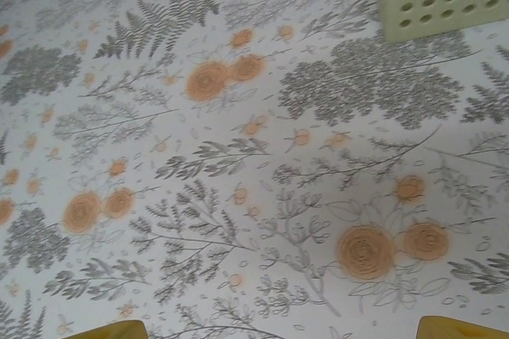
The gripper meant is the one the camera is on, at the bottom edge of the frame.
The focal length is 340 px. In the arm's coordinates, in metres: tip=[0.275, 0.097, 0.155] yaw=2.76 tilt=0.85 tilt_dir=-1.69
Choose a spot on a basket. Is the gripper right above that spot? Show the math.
Basket: at (406, 19)
Where the gripper would land: (343, 335)
Gap right in the picture ≈ 0.072 m
Gap up in the picture ≈ 0.222 m
Picture right, in the arm's axes = (cos(yaw), sin(yaw)) = (cos(2.76), sin(2.76)) = (-0.928, 0.372)
Picture up, in the arm's axes = (-sin(yaw), cos(yaw)) = (-0.372, -0.928)
Move = gap right × picture right + gap up × picture up = 0.072 × (-0.928, 0.372) + 0.222 × (-0.372, -0.928) = (-0.149, -0.179) m
Goal = tip + move = (0.275, 0.097) + (-0.149, -0.179) = (0.126, -0.082) m
Distance to move = √((-0.149)² + (-0.179)²) = 0.233 m
Lined up (within 0.02 m)? 0.233 ≥ 0.02, so no
